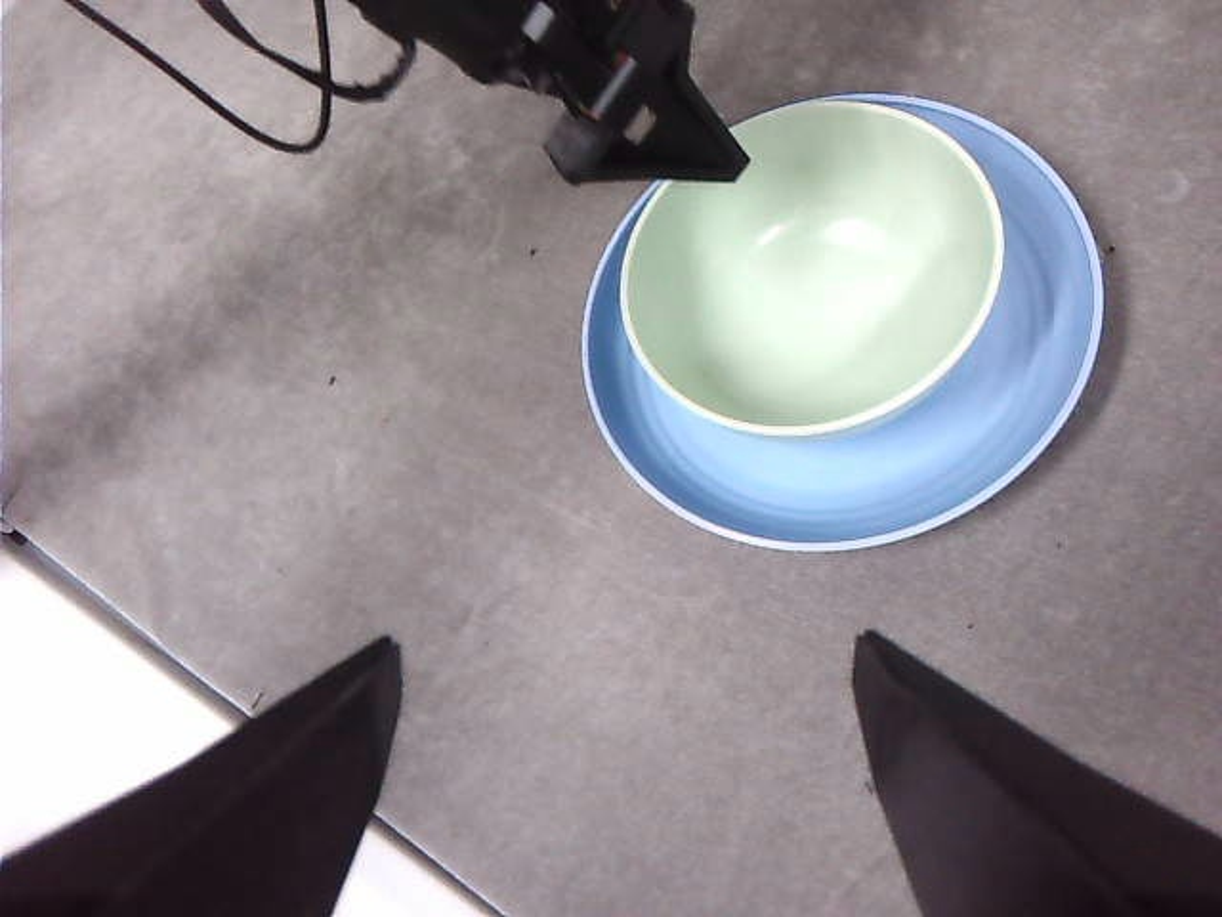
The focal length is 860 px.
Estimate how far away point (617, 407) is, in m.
0.362
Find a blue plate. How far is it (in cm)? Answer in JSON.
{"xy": [875, 486], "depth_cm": 33.1}
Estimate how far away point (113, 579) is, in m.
0.440
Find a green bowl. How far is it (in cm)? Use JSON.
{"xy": [799, 297], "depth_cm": 36.9}
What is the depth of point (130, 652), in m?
0.420
